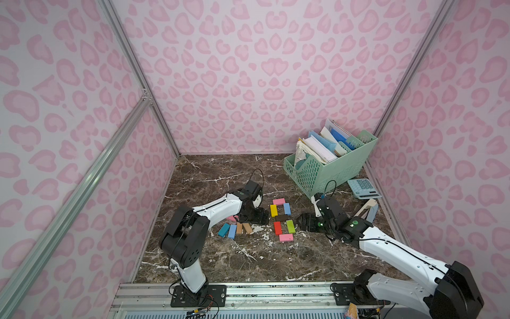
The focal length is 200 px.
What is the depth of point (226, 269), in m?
0.817
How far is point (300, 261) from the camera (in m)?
0.834
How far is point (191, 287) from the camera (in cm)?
60.8
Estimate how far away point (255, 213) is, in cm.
81.0
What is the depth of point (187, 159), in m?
1.215
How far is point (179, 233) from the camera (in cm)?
50.5
